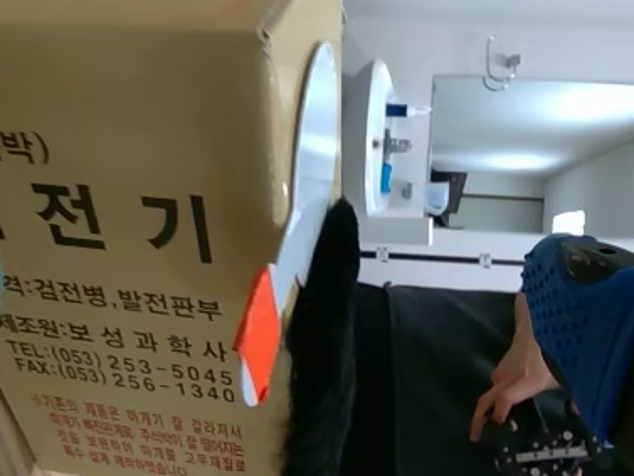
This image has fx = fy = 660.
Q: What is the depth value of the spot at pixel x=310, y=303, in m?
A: About 0.185 m.
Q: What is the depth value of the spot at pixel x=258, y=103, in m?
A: About 0.136 m.
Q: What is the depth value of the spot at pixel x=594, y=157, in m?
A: About 2.979 m.
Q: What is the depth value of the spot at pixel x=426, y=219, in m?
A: About 2.671 m.
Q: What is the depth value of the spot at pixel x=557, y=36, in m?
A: About 2.548 m.
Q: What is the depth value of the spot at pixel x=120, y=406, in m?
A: About 0.213 m.
